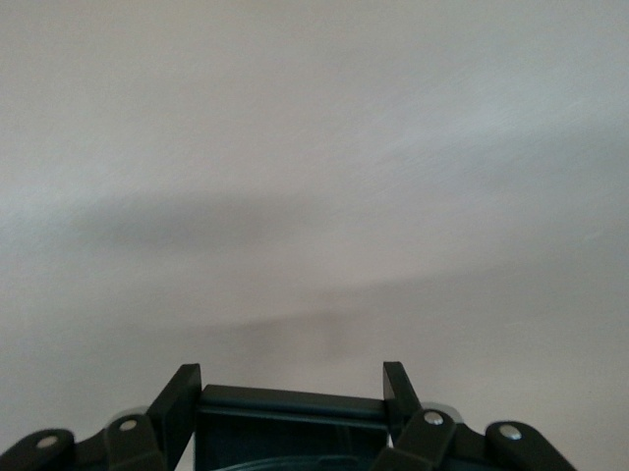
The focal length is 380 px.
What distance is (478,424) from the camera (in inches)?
9.99

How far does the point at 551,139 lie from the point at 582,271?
0.09 metres

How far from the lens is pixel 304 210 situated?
23.1cm

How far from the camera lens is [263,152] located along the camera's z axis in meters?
0.23

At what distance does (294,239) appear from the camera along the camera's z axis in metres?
0.23

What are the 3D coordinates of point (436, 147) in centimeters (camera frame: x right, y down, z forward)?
(7.2, -5.3, 22.6)

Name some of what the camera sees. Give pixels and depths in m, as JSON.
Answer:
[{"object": "black phone", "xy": [290, 427], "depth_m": 0.139}]

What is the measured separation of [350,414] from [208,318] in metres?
0.13

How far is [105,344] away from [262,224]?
5.06 inches

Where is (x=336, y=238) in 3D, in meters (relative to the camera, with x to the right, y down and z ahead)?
(0.012, 0.001, 0.233)

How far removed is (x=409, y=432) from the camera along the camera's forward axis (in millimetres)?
103

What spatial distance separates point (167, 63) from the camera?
217 mm

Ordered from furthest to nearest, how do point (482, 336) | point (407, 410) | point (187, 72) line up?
point (482, 336) > point (187, 72) > point (407, 410)

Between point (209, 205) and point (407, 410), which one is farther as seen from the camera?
point (209, 205)

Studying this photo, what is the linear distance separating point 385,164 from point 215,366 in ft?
0.55

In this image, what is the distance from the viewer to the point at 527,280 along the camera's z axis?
0.786ft

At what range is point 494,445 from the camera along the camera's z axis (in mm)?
96

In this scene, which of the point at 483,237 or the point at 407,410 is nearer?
the point at 407,410
